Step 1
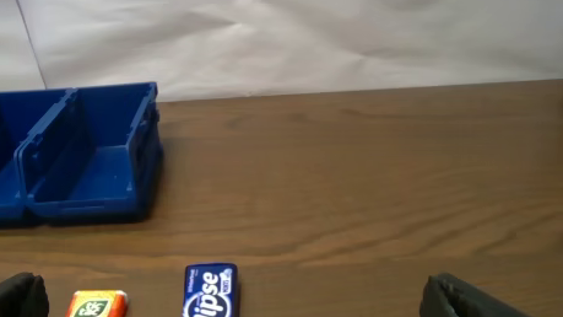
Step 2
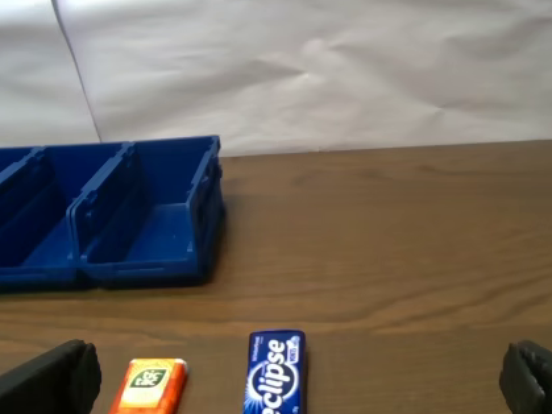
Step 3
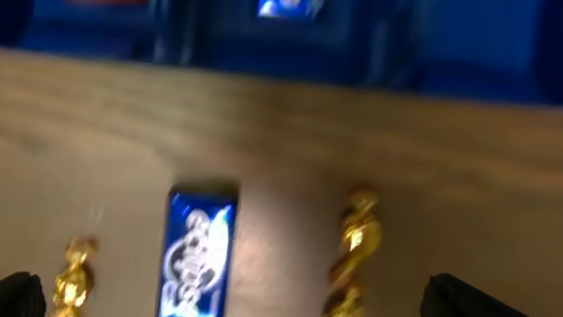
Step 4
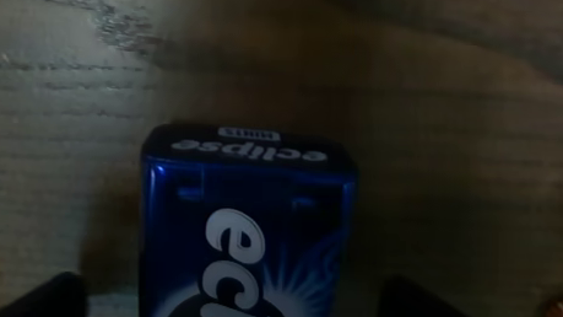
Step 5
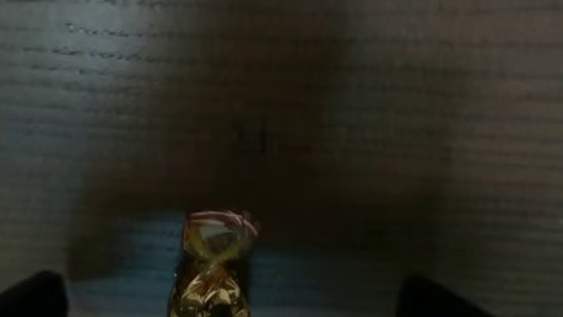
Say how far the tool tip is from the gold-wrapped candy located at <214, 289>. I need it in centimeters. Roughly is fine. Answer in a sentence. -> Measured at the fingertips, my distance to the gold-wrapped candy located at <214, 289> is 1 cm.
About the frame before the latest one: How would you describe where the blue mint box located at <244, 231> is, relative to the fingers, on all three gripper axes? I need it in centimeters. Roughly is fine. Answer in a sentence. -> The three-part move needed to put the fingertips on the blue mint box located at <244, 231> is 0 cm to the right, 3 cm up and 2 cm back.
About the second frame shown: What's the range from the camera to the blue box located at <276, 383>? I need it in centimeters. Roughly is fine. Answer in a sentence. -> The distance between the camera and the blue box located at <276, 383> comes out to 27 cm.
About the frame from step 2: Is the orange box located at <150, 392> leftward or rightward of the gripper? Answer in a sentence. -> To bring the tool in line with the orange box located at <150, 392>, nudge it left.
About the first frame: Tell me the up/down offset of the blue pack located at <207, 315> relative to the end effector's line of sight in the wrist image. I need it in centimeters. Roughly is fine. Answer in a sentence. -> From the hand camera's perspective, the blue pack located at <207, 315> is offset from the gripper centerline by 15 cm down.
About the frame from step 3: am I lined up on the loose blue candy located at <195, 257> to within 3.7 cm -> no
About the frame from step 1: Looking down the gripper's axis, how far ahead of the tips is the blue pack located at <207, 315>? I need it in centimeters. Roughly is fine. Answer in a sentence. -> Only counting the approach direction, the blue pack located at <207, 315> is forward of the fingertip plane by 11 cm.
